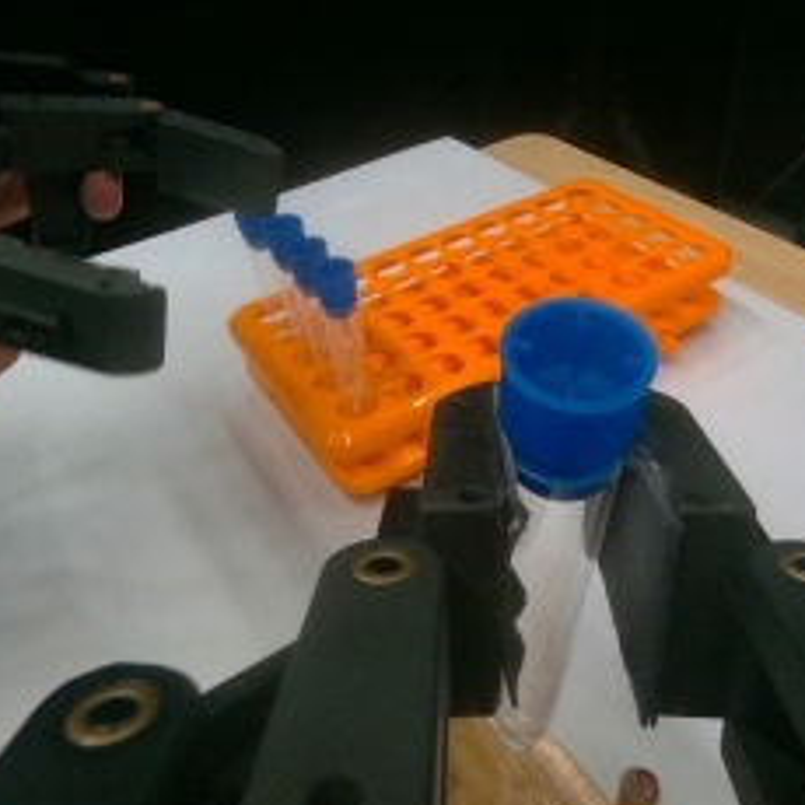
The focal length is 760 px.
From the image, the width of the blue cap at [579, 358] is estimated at 1.4 centimeters.
